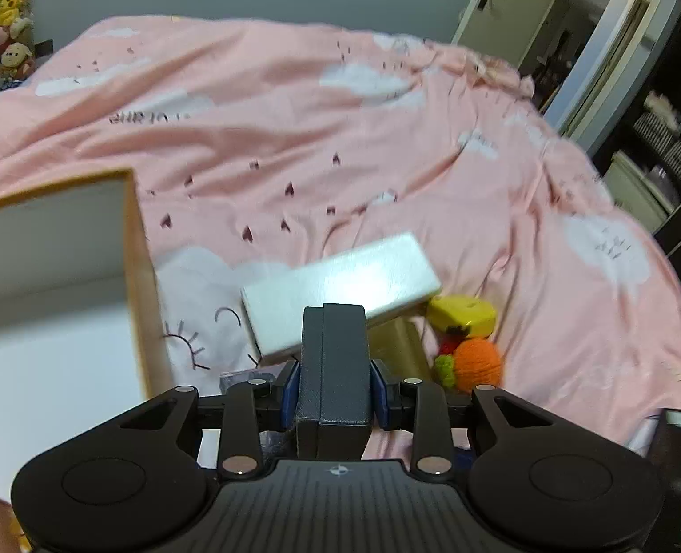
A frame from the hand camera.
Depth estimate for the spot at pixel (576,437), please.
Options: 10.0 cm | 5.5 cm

5.5 cm

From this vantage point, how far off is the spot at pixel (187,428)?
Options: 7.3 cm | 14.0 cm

7.3 cm

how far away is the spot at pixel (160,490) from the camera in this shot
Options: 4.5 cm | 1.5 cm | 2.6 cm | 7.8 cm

4.5 cm

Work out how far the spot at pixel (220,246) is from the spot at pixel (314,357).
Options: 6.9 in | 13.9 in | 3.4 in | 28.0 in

6.9 in

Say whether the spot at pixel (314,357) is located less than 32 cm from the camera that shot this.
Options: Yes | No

Yes

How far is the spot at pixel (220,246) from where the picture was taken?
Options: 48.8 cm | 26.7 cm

26.7 cm

